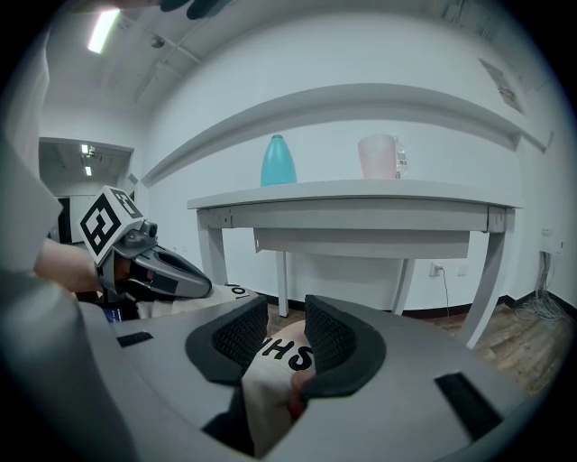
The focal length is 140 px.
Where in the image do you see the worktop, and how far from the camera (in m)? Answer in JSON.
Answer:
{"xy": [361, 193], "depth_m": 0.175}

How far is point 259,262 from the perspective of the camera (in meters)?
1.054

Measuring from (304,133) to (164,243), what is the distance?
2361mm

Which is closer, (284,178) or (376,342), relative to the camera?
(376,342)

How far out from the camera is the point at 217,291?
0.196m

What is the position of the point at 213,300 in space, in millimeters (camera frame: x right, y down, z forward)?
(-105, 104, 170)

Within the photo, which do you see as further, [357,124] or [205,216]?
[357,124]

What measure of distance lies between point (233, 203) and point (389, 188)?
26.8 centimetres

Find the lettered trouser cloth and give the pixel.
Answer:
(280,357)

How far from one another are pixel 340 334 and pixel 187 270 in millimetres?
194

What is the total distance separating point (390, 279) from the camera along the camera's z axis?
0.700 m

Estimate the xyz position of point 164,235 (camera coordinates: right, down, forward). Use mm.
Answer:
(-1850, 108, 1666)

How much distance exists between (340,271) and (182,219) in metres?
1.743

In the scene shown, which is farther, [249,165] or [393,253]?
[249,165]

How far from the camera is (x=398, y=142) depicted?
13.17 inches

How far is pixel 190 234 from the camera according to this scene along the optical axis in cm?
136.6

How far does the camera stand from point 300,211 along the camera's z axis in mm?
242

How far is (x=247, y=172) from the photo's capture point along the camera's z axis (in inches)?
39.20

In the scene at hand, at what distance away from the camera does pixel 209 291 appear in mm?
168

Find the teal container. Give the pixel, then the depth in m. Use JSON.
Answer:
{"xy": [278, 161], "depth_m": 0.266}
